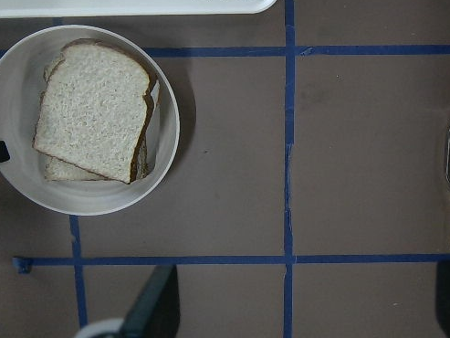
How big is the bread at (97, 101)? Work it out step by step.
True size ≈ 13.1 cm
Opposite edges: (81, 167), (111, 47)
Size in the image = sqrt((111 - 81)^2 + (167 - 47)^2) = 124 px
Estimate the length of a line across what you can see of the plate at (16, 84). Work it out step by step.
True size ≈ 19.8 cm
Opposite edges: (80, 26), (80, 214)
Size in the image = 214 - 26 = 188 px
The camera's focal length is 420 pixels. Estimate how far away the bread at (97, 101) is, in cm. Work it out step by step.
Distance = focal length * true size / size in the image = 420 * 13.1 / 124 = 44.4 cm
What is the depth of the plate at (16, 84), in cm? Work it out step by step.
Distance = focal length * true size / size in the image = 420 * 19.8 / 188 = 44.2 cm
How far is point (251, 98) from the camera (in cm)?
45.9
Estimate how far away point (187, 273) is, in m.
0.493
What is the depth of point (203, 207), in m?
0.480
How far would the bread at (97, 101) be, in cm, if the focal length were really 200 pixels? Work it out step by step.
Distance = focal length * true size / size in the image = 200 * 13.1 / 124 = 21.1 cm
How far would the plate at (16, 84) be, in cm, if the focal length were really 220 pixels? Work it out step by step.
Distance = focal length * true size / size in the image = 220 * 19.8 / 188 = 23.2 cm
